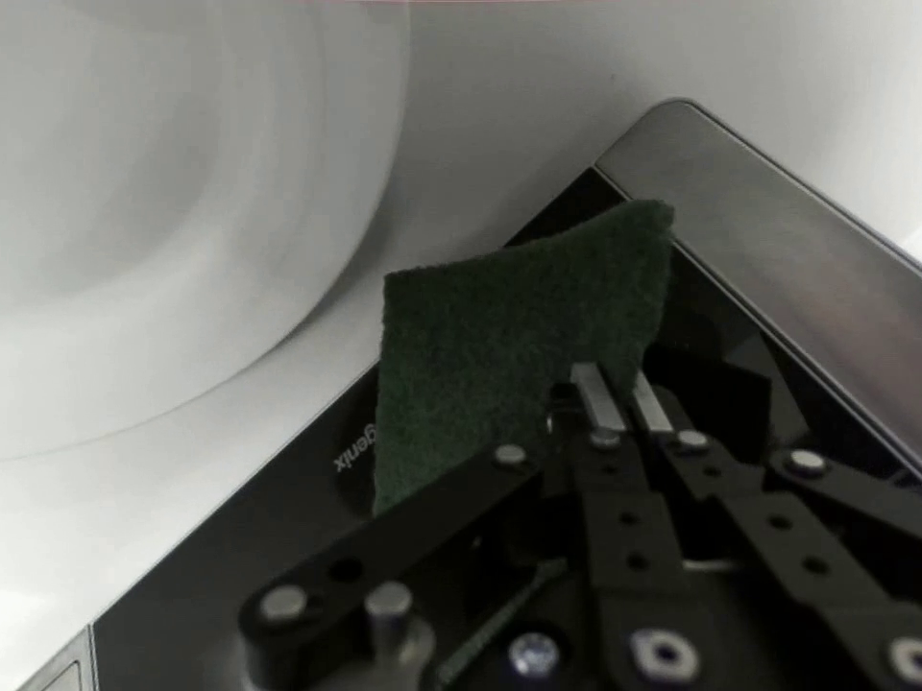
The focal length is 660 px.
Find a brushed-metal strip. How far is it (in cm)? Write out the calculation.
Pixel: (833, 302)
Edges: (825, 383), (913, 261)
Span in the image = √((913 − 825)² + (383 − 261)²) = 150 px
Physical span ≈ 4.0 cm
Depth = focal length × physical span ÷ span in the image = 660 × 4.0 ÷ 150 = 17.6 cm
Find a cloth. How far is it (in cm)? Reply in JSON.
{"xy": [497, 337], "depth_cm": 18.3}
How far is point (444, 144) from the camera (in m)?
0.232
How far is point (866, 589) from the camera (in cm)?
8.1
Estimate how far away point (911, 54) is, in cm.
30.3
